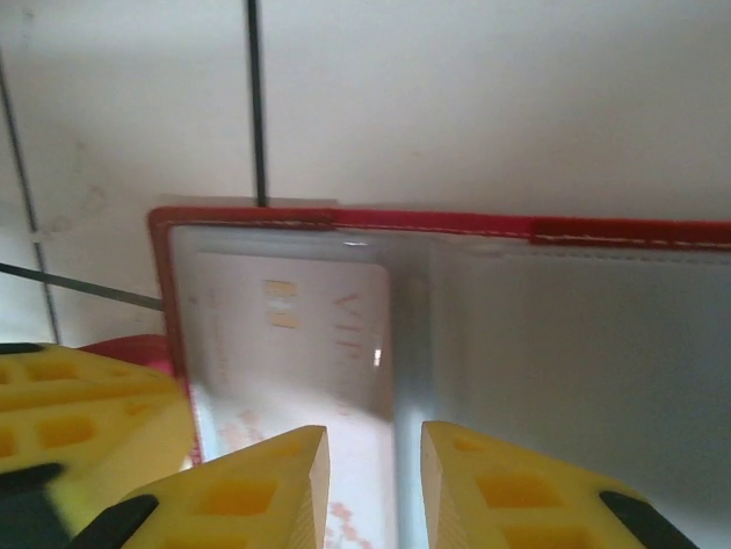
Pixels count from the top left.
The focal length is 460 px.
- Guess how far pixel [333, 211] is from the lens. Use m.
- 0.105m.
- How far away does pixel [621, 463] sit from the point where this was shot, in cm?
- 8.5cm.
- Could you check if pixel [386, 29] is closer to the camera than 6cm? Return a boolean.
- False
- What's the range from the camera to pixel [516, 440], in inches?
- 3.6in.
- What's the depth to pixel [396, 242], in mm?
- 99mm.
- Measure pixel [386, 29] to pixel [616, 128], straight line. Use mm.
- 46mm.
